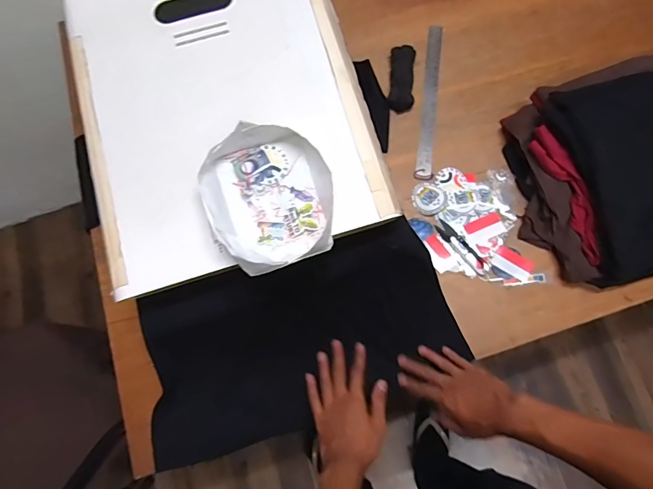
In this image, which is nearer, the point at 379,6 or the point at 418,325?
the point at 418,325

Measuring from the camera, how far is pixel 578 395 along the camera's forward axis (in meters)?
1.335

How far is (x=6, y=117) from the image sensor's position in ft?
6.382

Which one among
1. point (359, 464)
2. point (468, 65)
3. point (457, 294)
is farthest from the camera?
point (468, 65)

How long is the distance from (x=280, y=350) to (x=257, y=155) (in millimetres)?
335

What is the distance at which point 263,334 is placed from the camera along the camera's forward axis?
2.412ft

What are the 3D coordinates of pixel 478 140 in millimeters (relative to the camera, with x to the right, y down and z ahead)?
(279, -190, 756)

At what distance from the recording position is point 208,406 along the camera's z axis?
0.684 meters

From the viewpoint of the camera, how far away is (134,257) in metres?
0.614

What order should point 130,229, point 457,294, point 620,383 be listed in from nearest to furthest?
point 130,229, point 457,294, point 620,383

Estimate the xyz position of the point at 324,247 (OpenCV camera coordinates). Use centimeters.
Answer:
(0.0, 0.3, 55.2)

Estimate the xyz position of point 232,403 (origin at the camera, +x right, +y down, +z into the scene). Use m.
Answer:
(-0.146, 0.254, 0.695)

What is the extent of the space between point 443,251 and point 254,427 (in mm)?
424

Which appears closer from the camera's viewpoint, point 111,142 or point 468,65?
point 111,142

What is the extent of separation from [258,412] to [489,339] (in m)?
0.395

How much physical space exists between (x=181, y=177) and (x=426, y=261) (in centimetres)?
39.4

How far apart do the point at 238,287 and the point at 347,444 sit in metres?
0.306

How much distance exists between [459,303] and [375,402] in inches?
8.58

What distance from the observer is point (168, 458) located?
0.662m

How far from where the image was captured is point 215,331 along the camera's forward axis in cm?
71.0

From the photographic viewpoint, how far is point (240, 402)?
700mm

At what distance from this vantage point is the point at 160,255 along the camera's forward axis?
0.621 m

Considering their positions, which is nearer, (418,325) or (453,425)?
(453,425)
